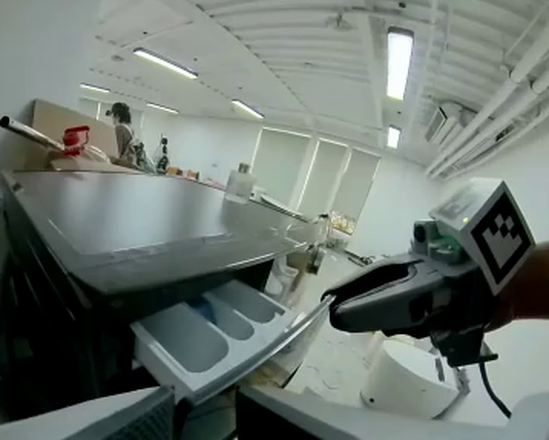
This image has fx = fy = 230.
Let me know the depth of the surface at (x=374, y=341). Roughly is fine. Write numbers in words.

Two hundred seventeen centimetres.

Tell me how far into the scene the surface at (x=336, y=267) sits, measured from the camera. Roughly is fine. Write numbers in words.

Four hundred seventy-eight centimetres.

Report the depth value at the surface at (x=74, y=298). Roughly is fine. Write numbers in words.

Ten centimetres.

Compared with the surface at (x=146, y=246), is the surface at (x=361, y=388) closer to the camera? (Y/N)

N.

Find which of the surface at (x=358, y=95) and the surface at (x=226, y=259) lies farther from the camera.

The surface at (x=358, y=95).

